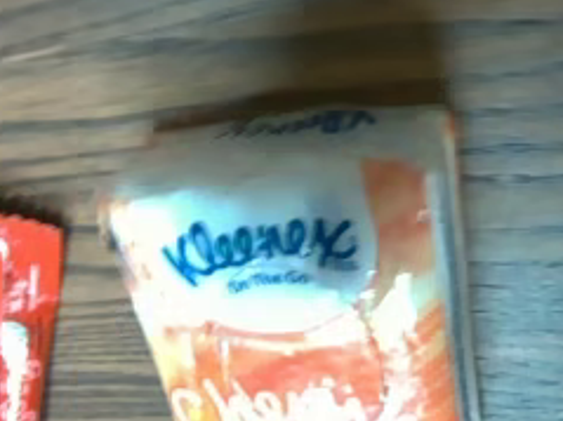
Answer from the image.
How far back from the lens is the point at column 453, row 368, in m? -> The depth is 0.115 meters.
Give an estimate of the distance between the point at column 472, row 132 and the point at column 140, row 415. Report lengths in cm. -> I'd say 10.0 centimeters.
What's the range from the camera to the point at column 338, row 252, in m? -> Roughly 0.105 meters.
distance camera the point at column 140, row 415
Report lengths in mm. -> It's 173 millimeters away.
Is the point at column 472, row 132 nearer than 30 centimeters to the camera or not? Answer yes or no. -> yes
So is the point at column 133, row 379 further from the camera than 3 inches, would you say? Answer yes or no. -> yes
